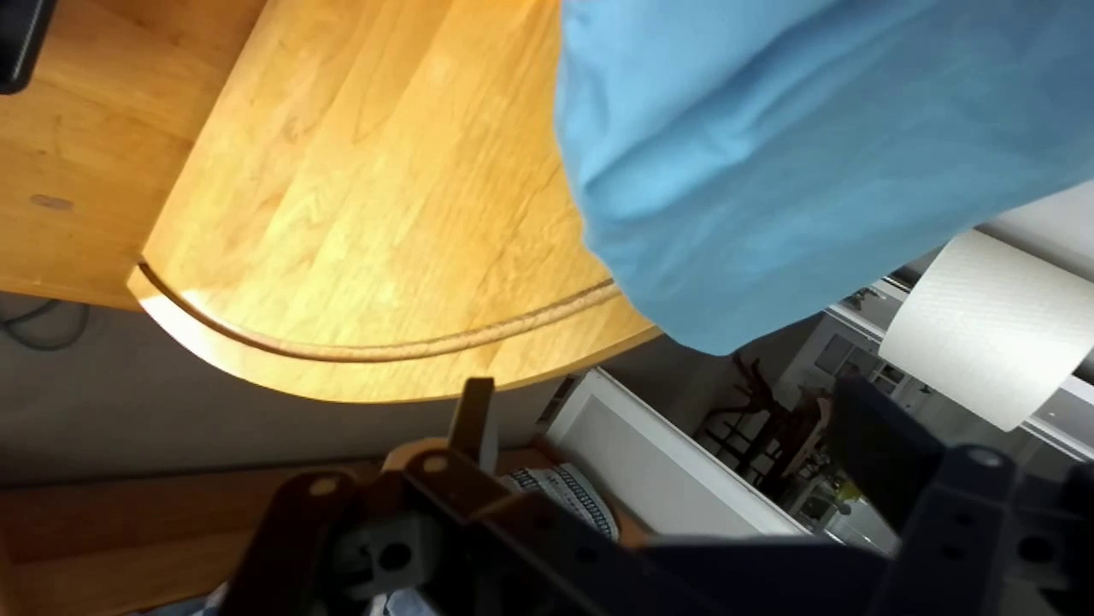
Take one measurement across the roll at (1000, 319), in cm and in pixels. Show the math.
Actual span ~ 24.1 cm
Endpoints: (953, 400), (1037, 258)
Span in the image = sqrt((1037 - 953)**2 + (400 - 258)**2) = 165 px
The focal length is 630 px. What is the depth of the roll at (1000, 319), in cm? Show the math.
Distance from the camera = focal length * actual span / span in the image = 630 * 24.1 / 165 = 92.0 cm
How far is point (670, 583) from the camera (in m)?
0.07
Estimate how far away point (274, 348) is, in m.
0.35
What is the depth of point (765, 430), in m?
4.14
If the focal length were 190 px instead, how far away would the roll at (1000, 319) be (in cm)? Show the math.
Distance from the camera = focal length * actual span / span in the image = 190 * 24.1 / 165 = 27.8 cm
